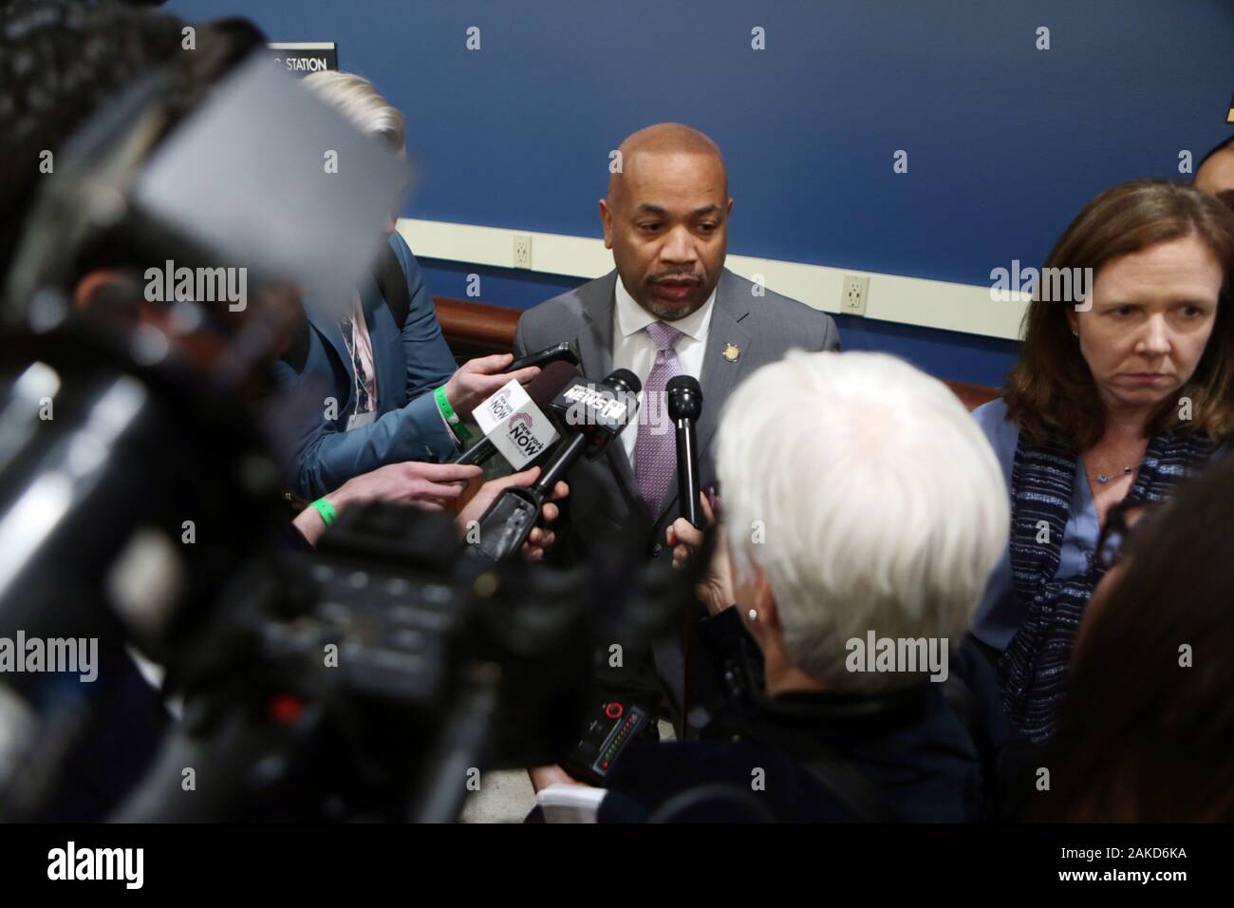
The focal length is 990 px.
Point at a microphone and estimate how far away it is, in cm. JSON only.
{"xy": [587, 439], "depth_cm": 100.8}
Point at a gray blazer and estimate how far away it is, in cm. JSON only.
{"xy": [719, 377], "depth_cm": 122.2}
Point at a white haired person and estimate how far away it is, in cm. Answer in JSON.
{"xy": [839, 607], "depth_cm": 65.3}
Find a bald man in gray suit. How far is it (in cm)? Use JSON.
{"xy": [663, 336], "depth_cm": 123.8}
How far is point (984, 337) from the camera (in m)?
1.707
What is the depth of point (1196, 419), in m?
0.975
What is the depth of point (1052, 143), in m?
1.535
